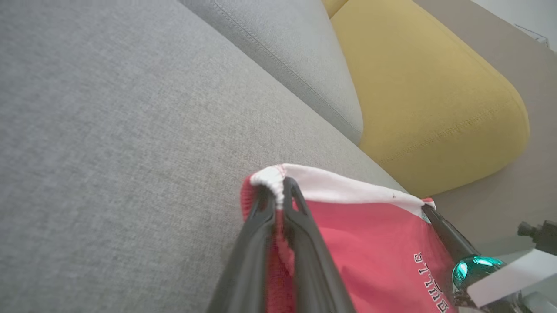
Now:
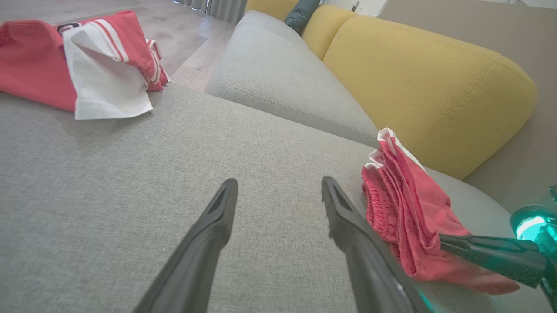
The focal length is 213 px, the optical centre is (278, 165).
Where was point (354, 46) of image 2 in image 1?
[370, 17]
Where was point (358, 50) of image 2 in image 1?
[373, 23]
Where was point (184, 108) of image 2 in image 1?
out of view
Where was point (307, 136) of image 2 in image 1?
[291, 112]
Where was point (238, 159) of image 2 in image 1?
[148, 128]
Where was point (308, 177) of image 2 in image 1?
hidden
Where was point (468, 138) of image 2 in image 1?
[446, 165]
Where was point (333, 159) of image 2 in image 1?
[318, 161]
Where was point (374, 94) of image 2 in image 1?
[373, 81]
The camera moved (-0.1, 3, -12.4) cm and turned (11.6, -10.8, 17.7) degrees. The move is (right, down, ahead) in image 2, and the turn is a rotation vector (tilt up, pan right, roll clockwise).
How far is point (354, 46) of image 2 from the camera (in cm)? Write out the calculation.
Match in image 1: (370, 17)
Lens distortion: small
Without the rotation = (370, 17) rotated by (-11.6, 10.8, -17.7) degrees = (363, 40)
Shift in x = 363 − 354 = 9 px, too small to triangulate
Depth ≈ 112.3 cm
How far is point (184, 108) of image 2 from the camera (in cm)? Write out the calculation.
Match in image 1: out of view, so can't triangulate
Depth ≈ 30.1 cm
